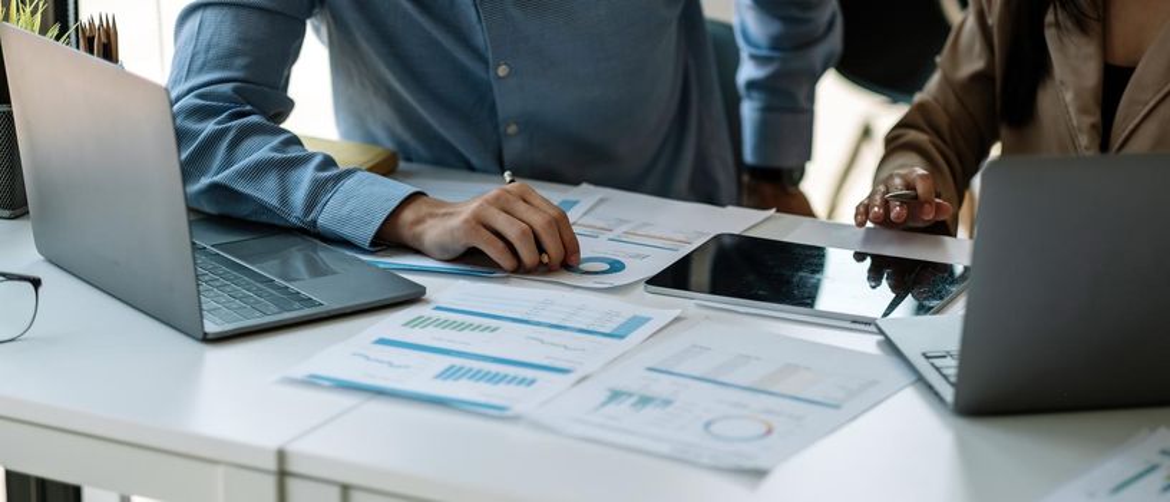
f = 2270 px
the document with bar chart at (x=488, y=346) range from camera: 1.71 m
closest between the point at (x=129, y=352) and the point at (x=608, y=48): the point at (x=129, y=352)
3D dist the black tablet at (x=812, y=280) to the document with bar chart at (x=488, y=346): 0.33 m
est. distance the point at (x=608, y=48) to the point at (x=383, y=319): 0.61 m
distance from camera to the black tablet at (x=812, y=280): 1.90 m
